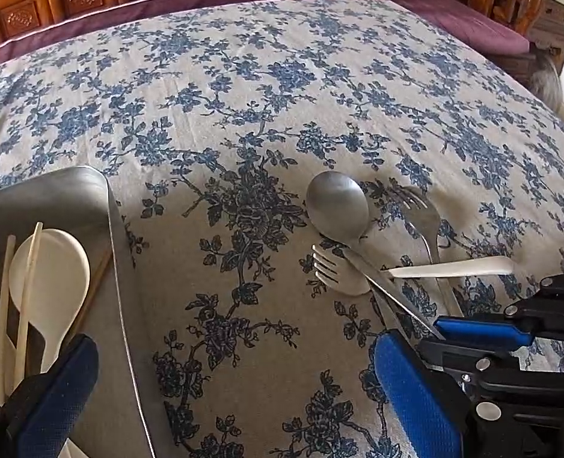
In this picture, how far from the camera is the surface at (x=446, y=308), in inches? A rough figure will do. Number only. 8
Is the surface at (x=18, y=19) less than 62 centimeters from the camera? nope
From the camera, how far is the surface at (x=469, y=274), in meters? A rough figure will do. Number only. 0.22
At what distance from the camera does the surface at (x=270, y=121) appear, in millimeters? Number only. 320
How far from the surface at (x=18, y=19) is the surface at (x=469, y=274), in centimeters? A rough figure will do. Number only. 132
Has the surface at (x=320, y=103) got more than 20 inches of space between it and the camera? nope
